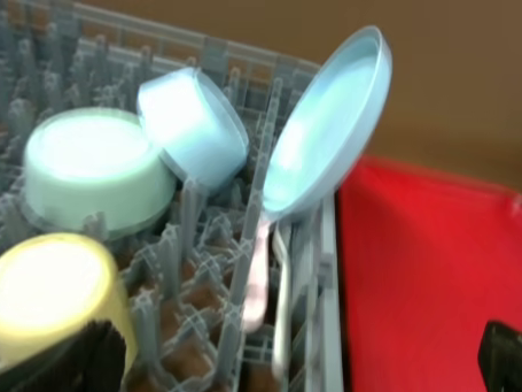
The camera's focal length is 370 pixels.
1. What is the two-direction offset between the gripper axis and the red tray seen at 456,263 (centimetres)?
right by 17.7; down by 17.3
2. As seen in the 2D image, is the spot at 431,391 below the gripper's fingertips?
yes
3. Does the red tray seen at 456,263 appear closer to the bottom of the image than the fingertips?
no
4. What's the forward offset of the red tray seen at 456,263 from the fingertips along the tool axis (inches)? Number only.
11.2
